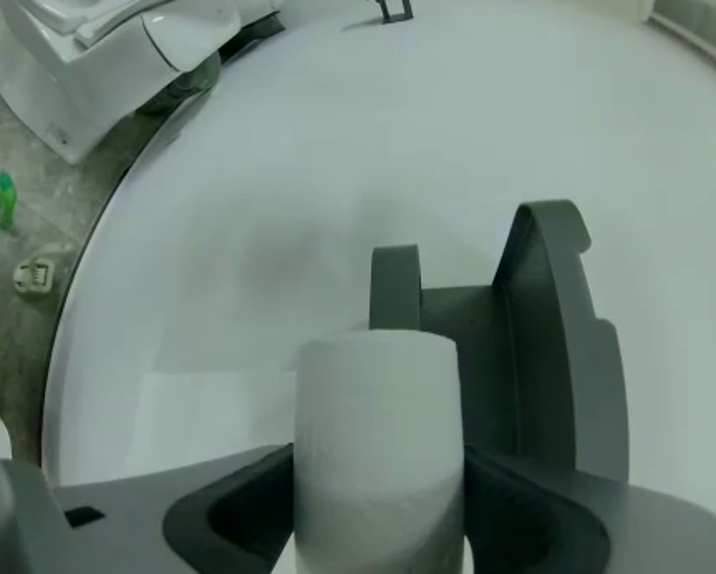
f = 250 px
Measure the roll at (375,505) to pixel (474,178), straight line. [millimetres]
270 mm
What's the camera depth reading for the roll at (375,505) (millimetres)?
53 mm
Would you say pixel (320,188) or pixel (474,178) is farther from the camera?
pixel (320,188)
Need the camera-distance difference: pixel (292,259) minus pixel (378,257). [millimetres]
133 mm
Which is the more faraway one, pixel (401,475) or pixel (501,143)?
pixel (501,143)
